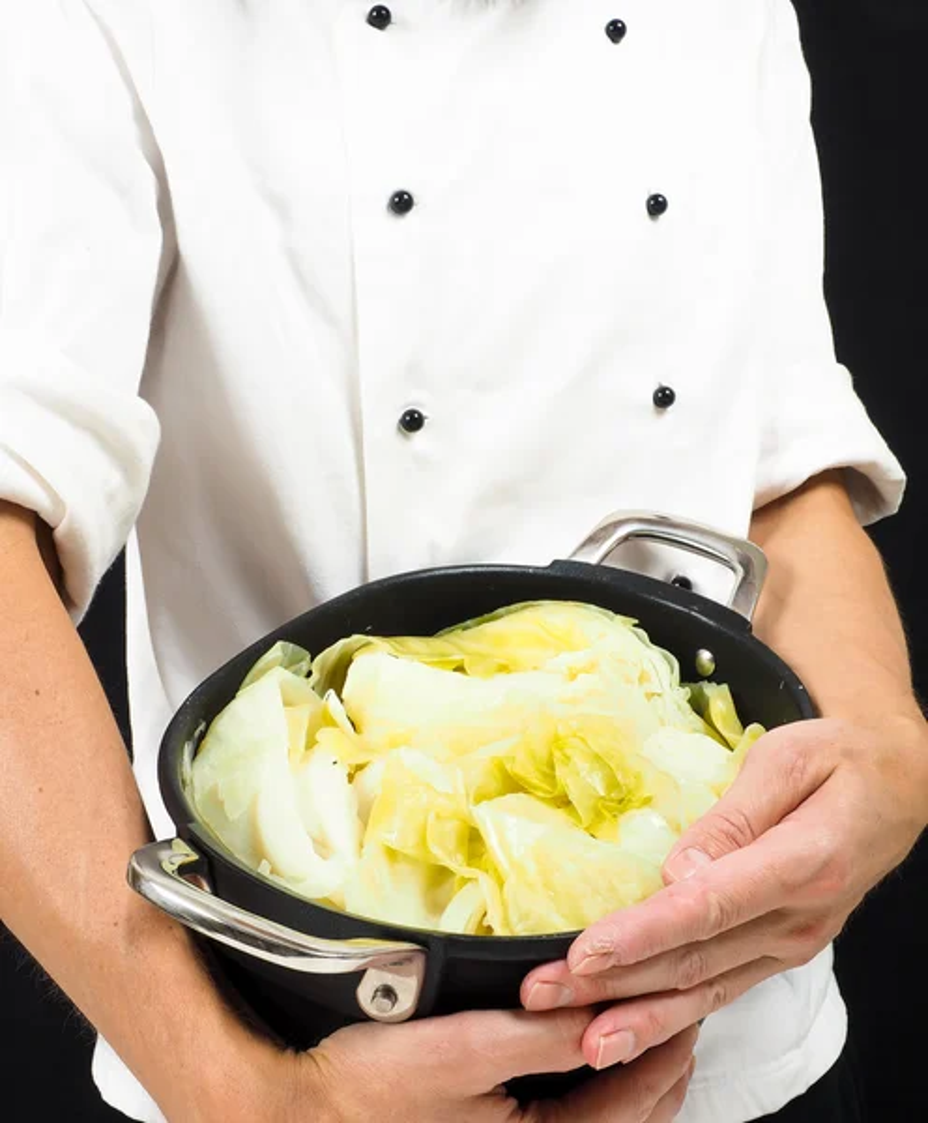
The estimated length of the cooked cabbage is 25.5 centimetres.
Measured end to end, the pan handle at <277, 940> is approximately 12.2 centimetres.
